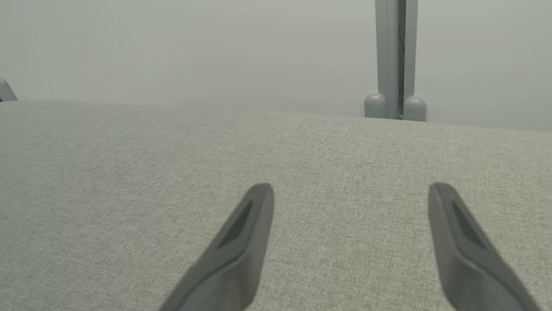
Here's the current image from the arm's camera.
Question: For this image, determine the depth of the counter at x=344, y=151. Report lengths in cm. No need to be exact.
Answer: 31

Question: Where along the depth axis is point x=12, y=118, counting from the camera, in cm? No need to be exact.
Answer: 50

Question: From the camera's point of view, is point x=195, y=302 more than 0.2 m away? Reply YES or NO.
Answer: NO

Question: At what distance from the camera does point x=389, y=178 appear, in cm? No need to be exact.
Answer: 27

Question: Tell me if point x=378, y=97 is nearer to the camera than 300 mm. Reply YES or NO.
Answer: NO

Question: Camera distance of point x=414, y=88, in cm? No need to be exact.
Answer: 64

